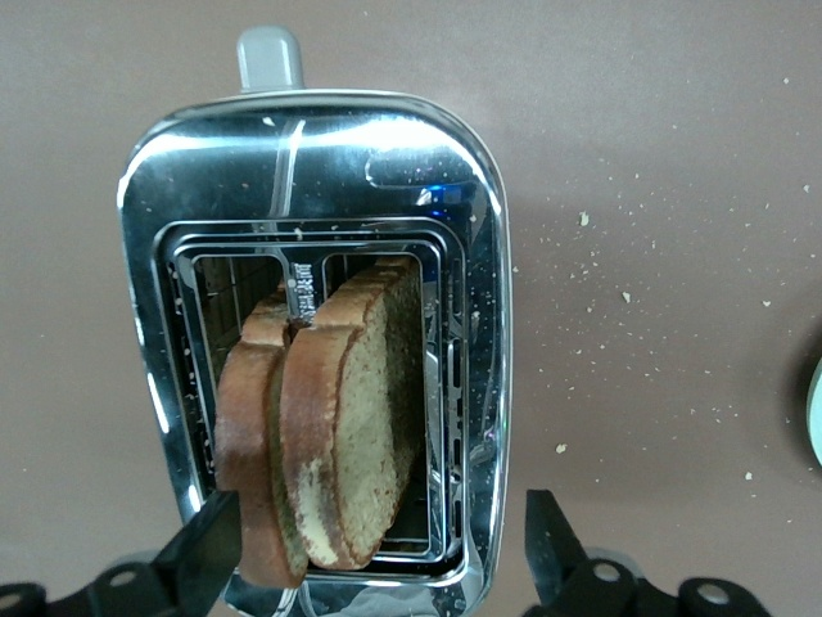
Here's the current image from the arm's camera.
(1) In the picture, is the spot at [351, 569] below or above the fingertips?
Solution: In the picture, the spot at [351, 569] is below the fingertips.
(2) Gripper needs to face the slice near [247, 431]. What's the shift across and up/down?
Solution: That's 4.5 centimeters left and 2.4 centimeters up.
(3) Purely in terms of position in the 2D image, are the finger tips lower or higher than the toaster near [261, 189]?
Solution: In the 2D image, the finger tips appear lower than the toaster near [261, 189].
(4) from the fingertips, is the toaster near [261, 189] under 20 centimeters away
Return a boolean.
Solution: True
